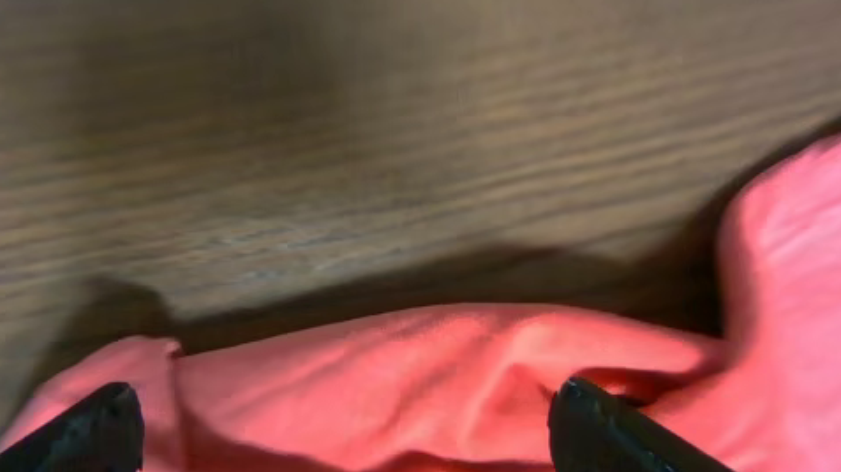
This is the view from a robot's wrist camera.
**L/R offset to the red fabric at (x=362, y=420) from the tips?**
0.2 inches to the right

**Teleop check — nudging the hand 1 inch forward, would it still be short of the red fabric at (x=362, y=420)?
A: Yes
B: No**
A

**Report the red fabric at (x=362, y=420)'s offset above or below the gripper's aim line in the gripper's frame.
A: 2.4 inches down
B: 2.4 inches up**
A

